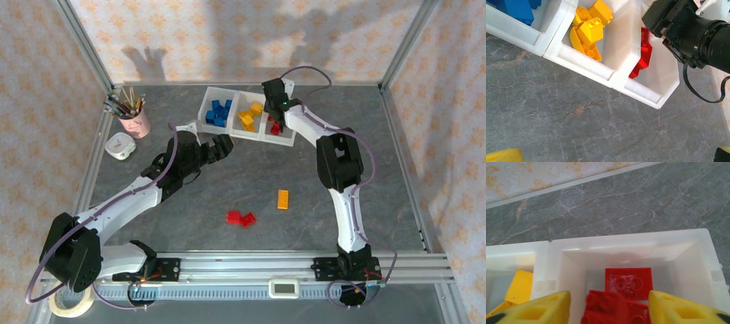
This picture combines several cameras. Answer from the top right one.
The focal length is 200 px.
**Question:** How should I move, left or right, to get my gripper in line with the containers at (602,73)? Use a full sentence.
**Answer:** Measured against the claw, the containers at (602,73) lies left.

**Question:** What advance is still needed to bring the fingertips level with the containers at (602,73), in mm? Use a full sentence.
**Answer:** The forward distance from the fingertips along the gripper's axis to the containers at (602,73) is 208 millimeters.

